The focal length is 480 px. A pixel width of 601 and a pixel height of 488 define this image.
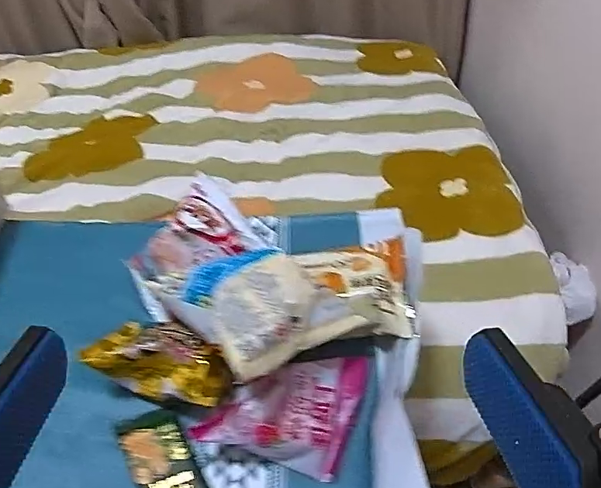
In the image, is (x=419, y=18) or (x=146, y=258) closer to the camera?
(x=146, y=258)

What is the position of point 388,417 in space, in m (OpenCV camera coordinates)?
(0.056, 0.109, 0.282)

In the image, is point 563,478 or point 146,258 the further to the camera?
point 146,258

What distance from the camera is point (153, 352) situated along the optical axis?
319 millimetres

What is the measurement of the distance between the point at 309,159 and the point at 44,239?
21.01 inches

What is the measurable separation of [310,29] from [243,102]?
1.865 feet

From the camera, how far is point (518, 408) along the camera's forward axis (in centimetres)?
8.9

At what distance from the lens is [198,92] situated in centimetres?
105.2

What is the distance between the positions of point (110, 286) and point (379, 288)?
243 mm

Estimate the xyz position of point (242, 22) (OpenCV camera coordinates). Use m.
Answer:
(-0.173, -0.682, 1.351)

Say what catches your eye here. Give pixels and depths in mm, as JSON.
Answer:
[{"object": "striped flower quilt", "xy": [260, 119], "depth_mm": 971}, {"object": "dark green packet", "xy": [171, 472], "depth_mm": 297}]

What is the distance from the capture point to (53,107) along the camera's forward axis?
101.0 cm

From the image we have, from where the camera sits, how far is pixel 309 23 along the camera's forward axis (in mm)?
1407

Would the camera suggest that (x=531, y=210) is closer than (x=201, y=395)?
No

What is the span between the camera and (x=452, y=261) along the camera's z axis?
674 millimetres

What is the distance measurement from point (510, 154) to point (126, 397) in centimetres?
110.6

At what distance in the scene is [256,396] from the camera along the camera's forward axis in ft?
0.996

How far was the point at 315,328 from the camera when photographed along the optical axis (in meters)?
0.313
